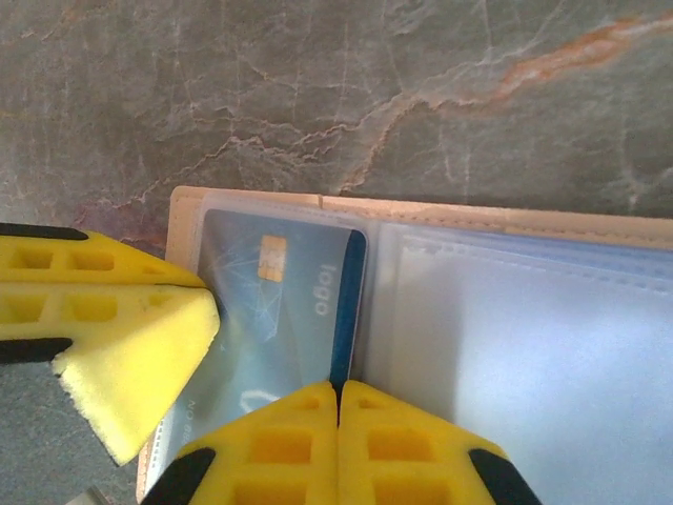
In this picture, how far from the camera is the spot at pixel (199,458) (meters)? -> Approx. 0.061m
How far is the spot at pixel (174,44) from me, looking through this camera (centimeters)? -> Approx. 13.4cm
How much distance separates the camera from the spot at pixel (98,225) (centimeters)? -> Approx. 16.4cm
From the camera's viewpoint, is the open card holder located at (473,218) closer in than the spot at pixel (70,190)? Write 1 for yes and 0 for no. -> 1
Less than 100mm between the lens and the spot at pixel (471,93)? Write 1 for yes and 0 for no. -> 1
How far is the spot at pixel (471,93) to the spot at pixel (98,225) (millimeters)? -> Approx. 150mm
